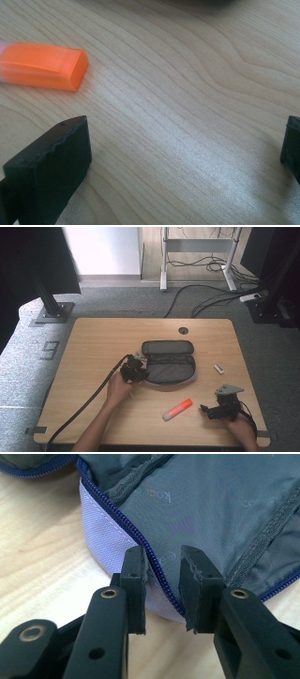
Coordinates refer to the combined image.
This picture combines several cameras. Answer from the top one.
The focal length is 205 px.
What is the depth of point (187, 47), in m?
0.130
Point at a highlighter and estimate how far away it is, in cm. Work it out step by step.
Location: (39, 66)
Edges: (24, 84), (29, 43)
Apparent span = √((29 - 24)² + (84 - 43)²) = 41 px
True span ≈ 2.3 cm
Depth = focal length · true span / apparent span = 205 · 2.3 / 41 = 11.5 cm
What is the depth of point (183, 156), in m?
0.098
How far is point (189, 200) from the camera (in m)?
0.089
